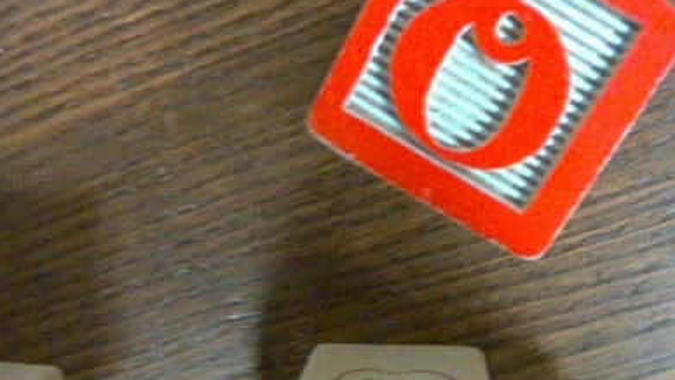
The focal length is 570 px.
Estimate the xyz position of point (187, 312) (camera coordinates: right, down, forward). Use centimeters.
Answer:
(-2.7, 2.2, 10.3)

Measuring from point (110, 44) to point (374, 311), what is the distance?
62 millimetres

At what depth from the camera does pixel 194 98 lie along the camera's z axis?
0.096 meters

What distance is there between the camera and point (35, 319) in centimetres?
10.8

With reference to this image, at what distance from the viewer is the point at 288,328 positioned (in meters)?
0.100

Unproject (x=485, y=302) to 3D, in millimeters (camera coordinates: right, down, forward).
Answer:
(25, 19, 93)

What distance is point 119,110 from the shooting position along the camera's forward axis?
99mm

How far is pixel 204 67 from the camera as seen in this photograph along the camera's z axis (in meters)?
0.095

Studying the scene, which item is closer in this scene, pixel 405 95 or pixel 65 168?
pixel 405 95

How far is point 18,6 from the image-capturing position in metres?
0.099

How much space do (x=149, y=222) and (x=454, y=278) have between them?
5.3 centimetres

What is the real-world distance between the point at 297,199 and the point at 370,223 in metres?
0.013

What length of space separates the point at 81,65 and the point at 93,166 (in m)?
0.017

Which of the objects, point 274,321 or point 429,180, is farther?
point 274,321

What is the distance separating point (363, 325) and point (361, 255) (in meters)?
0.013

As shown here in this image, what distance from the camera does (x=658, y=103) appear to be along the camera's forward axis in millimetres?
84

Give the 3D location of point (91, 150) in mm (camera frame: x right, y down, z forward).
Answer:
(-41, -6, 101)

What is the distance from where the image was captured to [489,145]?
0.195ft

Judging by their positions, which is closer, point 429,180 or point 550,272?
point 429,180

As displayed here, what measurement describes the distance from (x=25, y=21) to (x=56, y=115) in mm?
16

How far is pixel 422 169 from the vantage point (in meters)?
0.061
